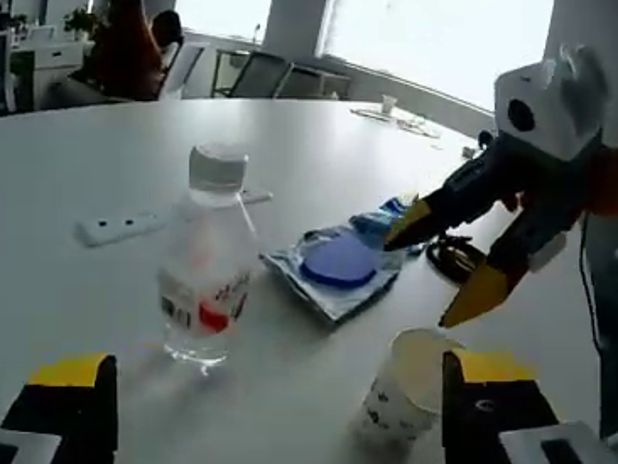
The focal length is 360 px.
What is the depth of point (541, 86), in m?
0.169
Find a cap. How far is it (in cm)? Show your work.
Location: (215, 169)
Edge pixels: (189, 167), (245, 167)
Apparent size = 245 - 189 = 56 px
Physical size: about 3.0 cm
Distance from the camera = focal length * physical size / apparent size = 360 * 3.0 / 56 = 19.3 cm
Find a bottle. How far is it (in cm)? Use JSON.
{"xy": [211, 250], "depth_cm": 19.7}
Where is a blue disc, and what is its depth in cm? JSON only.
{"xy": [340, 262], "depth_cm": 41.9}
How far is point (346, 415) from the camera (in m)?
0.242
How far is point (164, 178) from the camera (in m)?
0.551
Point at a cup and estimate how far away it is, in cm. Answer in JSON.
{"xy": [402, 405], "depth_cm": 18.3}
